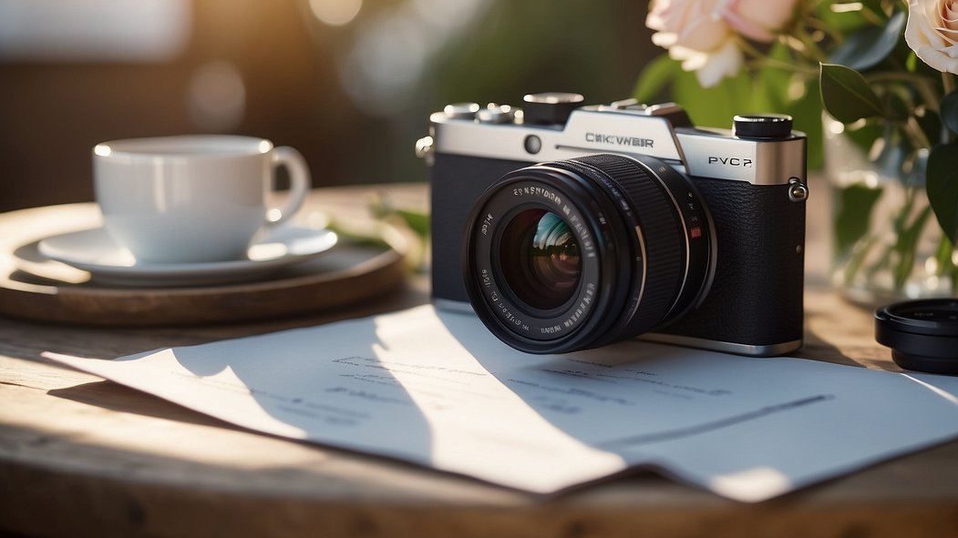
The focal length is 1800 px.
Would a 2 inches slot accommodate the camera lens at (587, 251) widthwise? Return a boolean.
False

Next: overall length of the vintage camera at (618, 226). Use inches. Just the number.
5

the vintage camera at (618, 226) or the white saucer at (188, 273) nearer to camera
vintage camera

